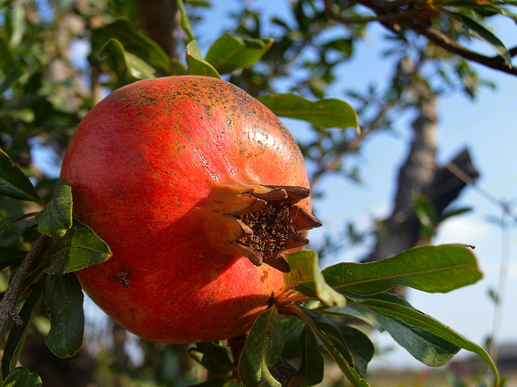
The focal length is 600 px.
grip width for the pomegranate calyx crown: 24 millimetres
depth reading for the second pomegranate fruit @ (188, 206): 192 millimetres
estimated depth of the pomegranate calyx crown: 196 millimetres
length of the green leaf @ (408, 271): 47 millimetres
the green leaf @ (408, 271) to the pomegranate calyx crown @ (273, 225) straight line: 44 millimetres
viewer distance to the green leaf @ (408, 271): 187 millimetres
